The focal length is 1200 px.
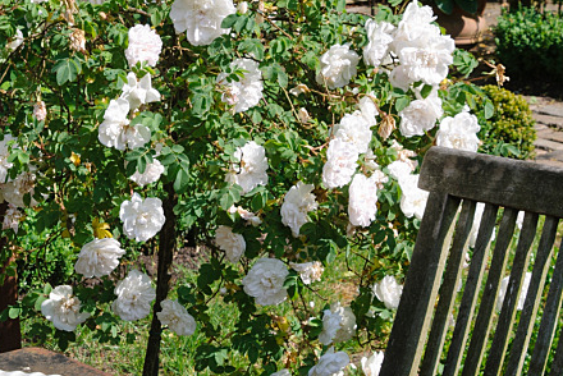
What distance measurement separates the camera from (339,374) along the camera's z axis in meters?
2.71

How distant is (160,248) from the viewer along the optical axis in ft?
10.0

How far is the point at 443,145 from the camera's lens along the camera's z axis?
8.75 ft

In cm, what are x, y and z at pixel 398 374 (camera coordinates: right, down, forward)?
(21, 34, 218)

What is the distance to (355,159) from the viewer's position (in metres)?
2.53

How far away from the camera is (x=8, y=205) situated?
2.76m

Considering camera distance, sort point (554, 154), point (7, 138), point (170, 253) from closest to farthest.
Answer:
point (7, 138)
point (170, 253)
point (554, 154)

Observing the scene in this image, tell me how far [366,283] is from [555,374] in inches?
33.9

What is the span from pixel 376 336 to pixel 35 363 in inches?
40.2

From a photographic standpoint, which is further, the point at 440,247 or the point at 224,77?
the point at 224,77

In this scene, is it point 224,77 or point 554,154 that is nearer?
point 224,77

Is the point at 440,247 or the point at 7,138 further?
the point at 7,138

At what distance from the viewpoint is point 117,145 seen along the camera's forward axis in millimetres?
2484

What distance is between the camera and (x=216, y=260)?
2801 millimetres

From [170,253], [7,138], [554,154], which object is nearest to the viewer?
[7,138]

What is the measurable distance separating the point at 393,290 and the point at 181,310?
493 mm

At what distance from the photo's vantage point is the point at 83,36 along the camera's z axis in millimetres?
2552

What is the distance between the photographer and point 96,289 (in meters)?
2.80

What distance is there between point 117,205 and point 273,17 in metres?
0.57

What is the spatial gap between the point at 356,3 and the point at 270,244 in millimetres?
5940

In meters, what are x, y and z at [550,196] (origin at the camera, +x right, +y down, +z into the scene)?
(0.45, 0.02, 2.07)

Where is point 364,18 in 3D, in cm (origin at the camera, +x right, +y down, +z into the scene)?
(19, -40, 288)

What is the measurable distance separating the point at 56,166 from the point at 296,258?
1.90 feet
